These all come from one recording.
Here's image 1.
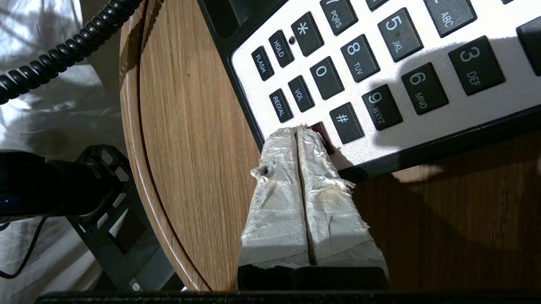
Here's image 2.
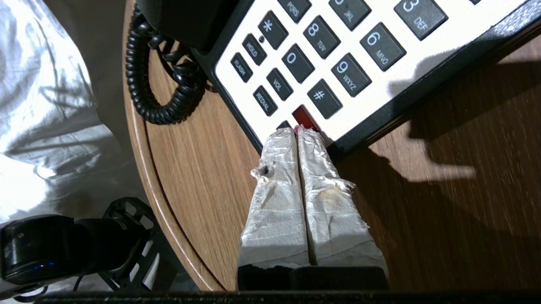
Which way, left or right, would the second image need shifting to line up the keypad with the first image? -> right
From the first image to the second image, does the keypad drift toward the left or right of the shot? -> left
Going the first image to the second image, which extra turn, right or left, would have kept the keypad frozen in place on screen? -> left
